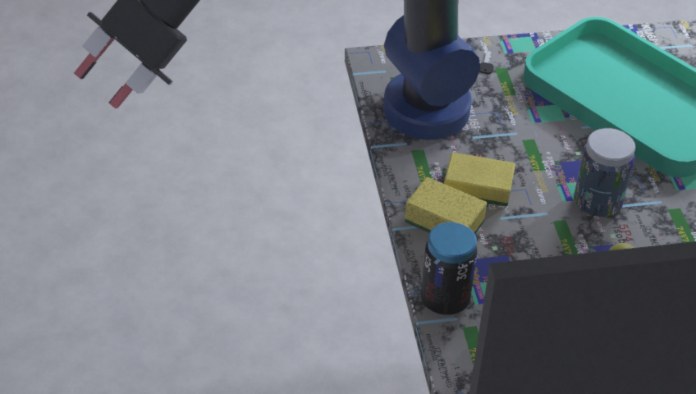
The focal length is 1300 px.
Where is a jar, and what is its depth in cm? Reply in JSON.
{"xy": [604, 172], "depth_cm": 173.3}
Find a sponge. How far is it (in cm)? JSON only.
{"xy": [443, 207], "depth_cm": 174.8}
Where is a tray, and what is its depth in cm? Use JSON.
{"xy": [621, 89], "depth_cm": 198.8}
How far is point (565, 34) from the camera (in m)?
2.036
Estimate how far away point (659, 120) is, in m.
1.940
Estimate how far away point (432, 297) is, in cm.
164.6
